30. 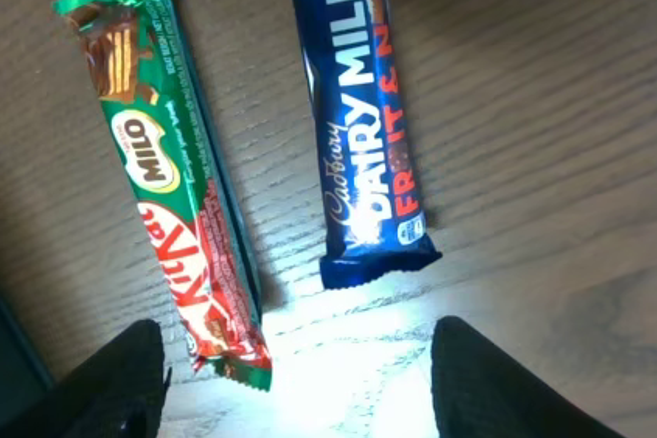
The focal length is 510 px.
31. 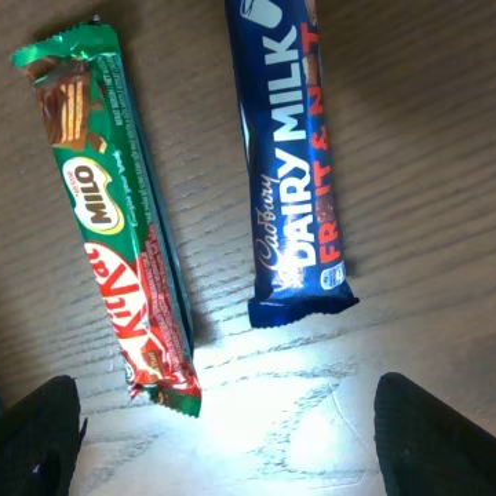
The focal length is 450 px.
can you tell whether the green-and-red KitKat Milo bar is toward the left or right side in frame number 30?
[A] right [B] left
B
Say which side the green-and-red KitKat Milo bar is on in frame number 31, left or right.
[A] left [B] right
A
